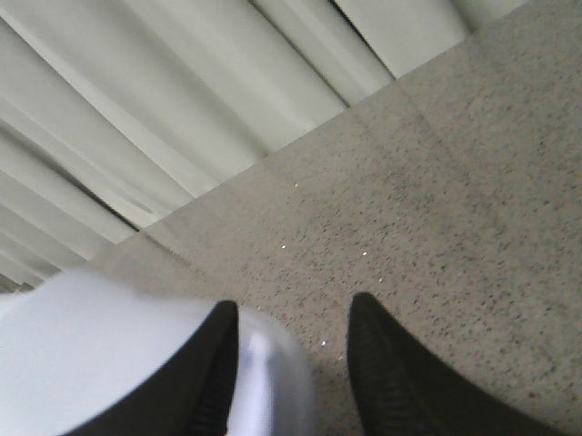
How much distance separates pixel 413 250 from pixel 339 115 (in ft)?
1.030

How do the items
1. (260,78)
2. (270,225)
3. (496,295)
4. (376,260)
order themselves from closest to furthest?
(496,295), (376,260), (270,225), (260,78)

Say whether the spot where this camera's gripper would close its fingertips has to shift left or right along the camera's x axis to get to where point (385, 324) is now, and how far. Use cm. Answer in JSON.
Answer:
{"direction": "right", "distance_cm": 1.8}

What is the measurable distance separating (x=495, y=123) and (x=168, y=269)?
1.663 feet

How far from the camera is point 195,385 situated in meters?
0.074

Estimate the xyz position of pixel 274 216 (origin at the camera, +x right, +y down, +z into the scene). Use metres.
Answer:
(-0.025, 0.010, 0.543)

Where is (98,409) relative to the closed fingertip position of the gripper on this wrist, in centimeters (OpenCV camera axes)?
(-7.8, 4.8, 6.1)

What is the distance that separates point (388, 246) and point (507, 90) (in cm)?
16.9

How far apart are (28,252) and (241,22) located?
3.188 feet

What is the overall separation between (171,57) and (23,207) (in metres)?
0.617

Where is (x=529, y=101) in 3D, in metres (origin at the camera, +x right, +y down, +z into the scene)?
(0.184, -0.084, 0.351)

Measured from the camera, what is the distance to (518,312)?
0.243 meters

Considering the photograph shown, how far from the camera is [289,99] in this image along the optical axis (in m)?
0.614

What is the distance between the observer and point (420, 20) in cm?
48.9

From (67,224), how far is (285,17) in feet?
2.486

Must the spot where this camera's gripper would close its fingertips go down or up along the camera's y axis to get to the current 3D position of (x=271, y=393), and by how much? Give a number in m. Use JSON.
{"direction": "down", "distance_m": 0.077}

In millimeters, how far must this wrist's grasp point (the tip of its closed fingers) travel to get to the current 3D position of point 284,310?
288

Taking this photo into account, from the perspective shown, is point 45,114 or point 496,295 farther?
point 45,114

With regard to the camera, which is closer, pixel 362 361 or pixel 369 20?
pixel 362 361

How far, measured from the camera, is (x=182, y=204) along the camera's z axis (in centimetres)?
85.5

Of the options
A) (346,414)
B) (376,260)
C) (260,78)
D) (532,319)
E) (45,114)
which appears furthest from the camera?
(45,114)

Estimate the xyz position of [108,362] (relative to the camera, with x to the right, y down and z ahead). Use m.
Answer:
(-0.088, 0.073, 0.212)

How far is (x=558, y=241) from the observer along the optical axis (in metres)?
0.254

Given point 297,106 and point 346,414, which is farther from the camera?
point 297,106

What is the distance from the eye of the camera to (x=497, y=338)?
0.242 metres

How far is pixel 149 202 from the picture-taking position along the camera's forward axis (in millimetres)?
872

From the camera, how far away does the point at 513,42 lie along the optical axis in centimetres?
42.1
